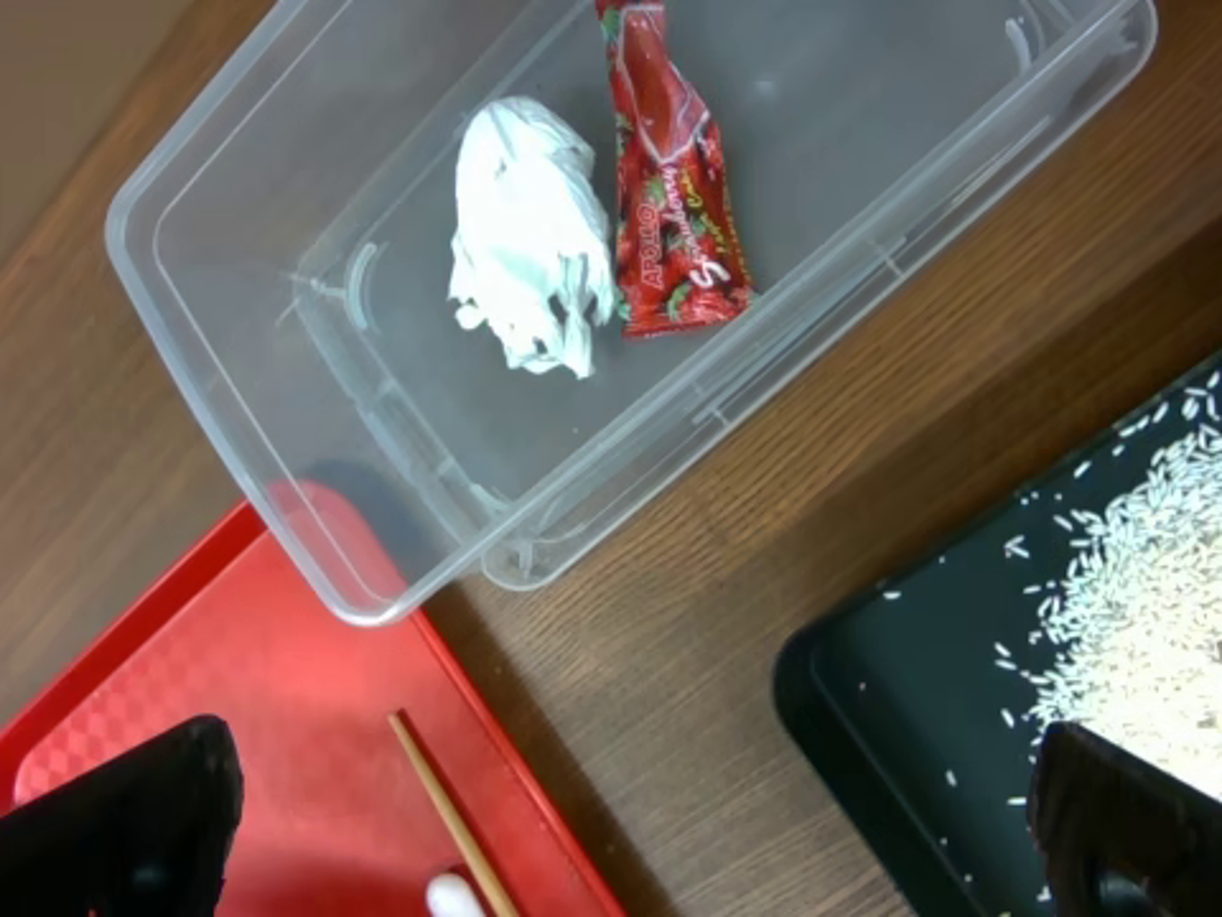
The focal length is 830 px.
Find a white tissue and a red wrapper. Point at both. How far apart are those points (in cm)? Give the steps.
White tissue: at (530, 233), depth ~ 31.9 cm
Red wrapper: at (683, 271), depth ~ 31.1 cm
Difference across the image ~ 6.1 cm
Depth difference = 31.9 - 31.1 = 0.8 cm
Distance = sqrt(difference across the image**2 + depth difference**2) = sqrt(6.1**2 + 0.8**2) = 6.2 cm
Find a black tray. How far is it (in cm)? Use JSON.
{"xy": [892, 686], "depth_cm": 30.5}
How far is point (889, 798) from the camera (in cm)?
30.5
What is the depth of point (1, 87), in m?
0.448
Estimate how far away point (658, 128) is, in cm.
31.3
